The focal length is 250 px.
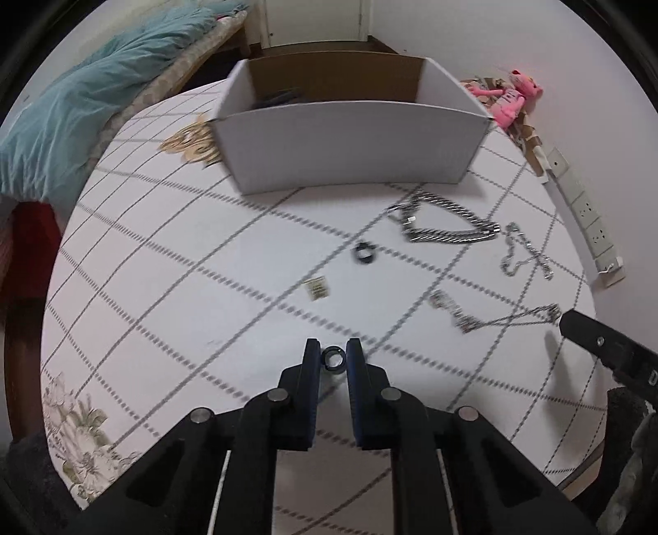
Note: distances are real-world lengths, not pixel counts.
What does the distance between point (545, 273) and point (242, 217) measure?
0.799 feet

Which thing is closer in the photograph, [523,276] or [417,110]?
[417,110]

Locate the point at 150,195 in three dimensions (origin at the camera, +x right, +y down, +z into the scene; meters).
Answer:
(-0.169, -0.079, 0.182)

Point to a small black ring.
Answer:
(333, 357)

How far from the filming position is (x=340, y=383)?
0.128m

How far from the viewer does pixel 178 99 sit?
266 millimetres

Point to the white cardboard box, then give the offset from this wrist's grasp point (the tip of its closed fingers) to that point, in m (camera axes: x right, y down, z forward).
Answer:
(349, 148), offset (0.012, -0.119, 0.016)

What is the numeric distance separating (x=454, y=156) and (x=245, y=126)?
5.67 inches

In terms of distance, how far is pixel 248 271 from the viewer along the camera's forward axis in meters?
0.153

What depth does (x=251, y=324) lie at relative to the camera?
0.140 meters

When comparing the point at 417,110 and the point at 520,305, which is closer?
the point at 417,110

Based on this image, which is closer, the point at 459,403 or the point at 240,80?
the point at 459,403

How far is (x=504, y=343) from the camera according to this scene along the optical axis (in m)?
0.134

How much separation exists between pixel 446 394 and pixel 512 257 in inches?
4.55

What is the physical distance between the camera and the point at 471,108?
0.132 metres

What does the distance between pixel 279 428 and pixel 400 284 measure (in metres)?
0.110

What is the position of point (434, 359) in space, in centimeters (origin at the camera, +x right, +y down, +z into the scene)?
(6.0, 4.6, 13.2)

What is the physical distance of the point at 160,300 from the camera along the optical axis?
144 millimetres

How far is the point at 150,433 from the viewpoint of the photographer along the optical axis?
0.358 feet
